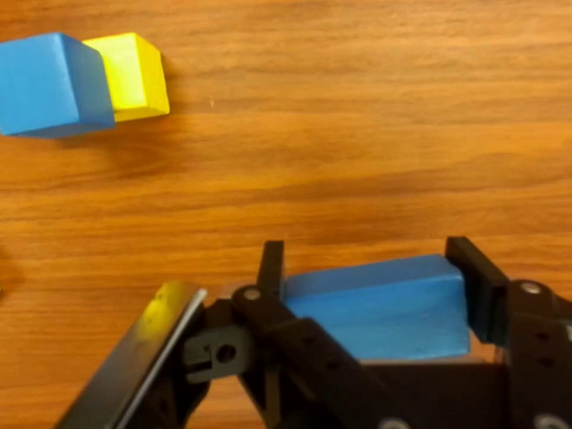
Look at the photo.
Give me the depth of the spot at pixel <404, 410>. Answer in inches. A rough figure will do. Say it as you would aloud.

Three inches

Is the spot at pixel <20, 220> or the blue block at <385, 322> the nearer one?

The blue block at <385, 322>

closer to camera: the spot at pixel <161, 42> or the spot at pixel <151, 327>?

The spot at pixel <151, 327>

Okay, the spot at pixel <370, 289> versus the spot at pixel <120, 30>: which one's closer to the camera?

The spot at pixel <370, 289>

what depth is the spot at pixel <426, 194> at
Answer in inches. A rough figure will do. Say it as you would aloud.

Eight inches

